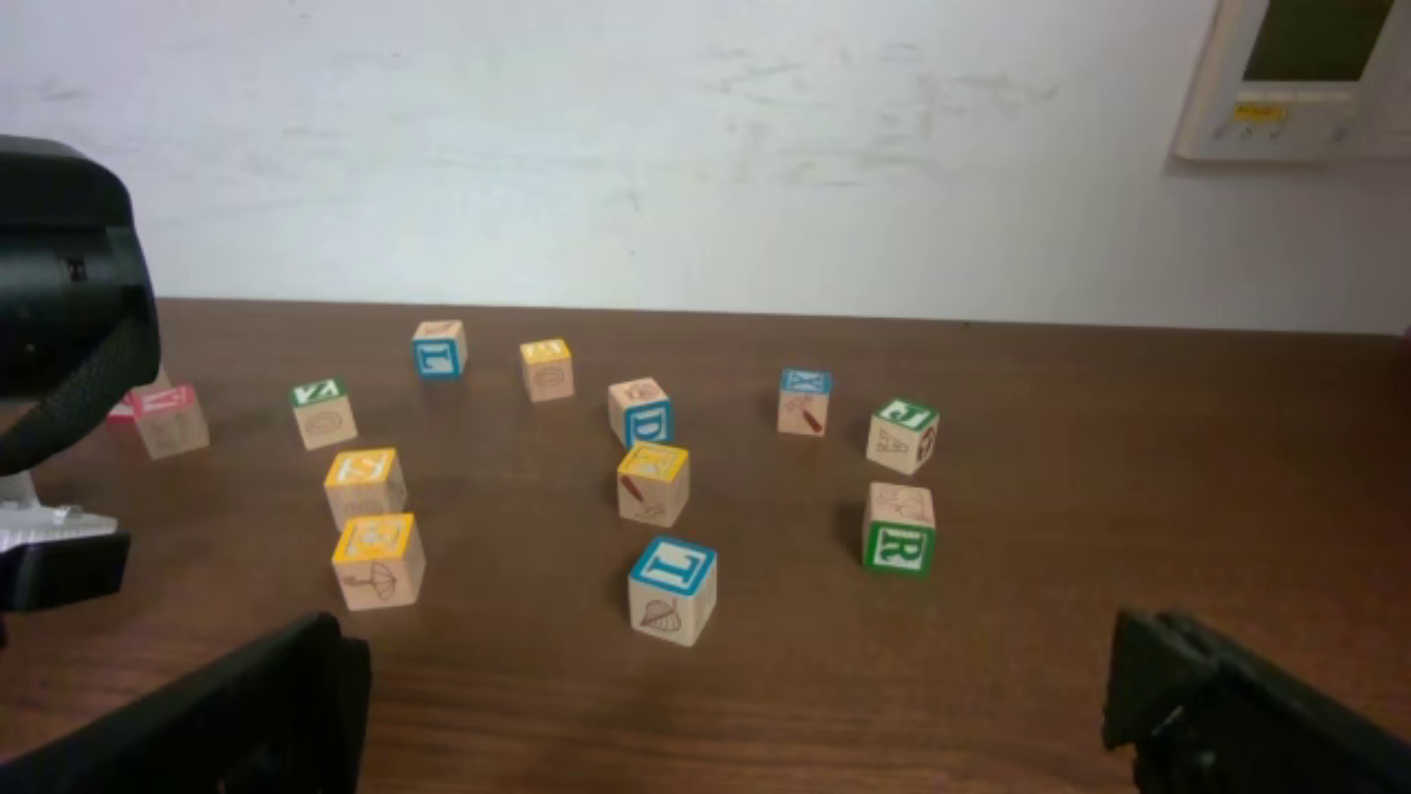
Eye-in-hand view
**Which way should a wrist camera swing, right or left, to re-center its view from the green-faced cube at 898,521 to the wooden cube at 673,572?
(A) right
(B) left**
(B)

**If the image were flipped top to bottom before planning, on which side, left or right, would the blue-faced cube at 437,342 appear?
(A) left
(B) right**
(A)

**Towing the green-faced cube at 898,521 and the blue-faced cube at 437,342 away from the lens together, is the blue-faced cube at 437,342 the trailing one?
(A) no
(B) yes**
(A)

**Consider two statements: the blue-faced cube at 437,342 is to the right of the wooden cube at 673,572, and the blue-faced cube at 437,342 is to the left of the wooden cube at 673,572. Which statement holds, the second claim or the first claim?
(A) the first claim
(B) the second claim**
(B)

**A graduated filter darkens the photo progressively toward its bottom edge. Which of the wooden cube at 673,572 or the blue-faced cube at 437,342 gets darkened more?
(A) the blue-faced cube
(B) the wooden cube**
(B)

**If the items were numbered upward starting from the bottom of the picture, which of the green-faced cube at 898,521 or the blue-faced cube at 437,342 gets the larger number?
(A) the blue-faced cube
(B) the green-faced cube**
(A)

